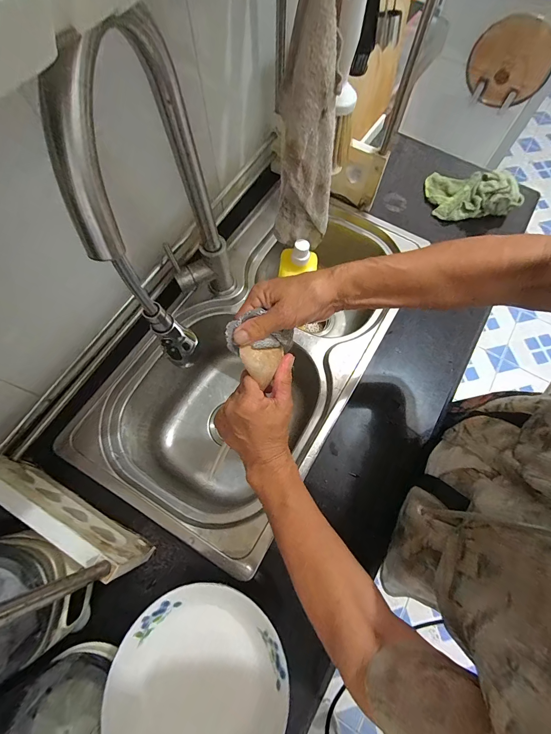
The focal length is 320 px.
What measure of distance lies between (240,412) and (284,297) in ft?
0.428

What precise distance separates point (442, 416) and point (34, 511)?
59.8 cm

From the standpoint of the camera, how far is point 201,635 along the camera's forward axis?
0.353m

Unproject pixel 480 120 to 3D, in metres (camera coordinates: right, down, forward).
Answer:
(0.994, -1.188, 1.543)

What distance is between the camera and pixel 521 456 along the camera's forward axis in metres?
0.280

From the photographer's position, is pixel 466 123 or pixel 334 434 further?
pixel 466 123

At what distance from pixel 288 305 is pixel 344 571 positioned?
0.274 meters

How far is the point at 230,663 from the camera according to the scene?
1.134 ft

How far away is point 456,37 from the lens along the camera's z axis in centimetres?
138.6

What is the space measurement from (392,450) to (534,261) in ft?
1.076

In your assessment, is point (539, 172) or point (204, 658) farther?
point (539, 172)

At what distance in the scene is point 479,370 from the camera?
56.08 inches

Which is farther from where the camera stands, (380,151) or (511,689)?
(380,151)

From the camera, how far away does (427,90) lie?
1.490 meters

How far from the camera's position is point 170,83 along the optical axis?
31.1 centimetres

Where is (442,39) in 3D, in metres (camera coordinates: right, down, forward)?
(0.733, -1.420, 1.404)

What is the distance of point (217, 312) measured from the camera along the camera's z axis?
2.083 feet

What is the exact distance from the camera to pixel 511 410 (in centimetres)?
39.4

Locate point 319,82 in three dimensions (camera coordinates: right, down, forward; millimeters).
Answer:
(51, -320, 368)

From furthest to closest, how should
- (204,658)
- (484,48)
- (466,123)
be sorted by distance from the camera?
(466,123), (484,48), (204,658)

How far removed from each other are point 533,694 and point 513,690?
1.0 centimetres

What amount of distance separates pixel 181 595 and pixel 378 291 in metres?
0.407

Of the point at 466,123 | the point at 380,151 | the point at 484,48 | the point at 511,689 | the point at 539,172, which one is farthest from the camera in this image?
the point at 539,172
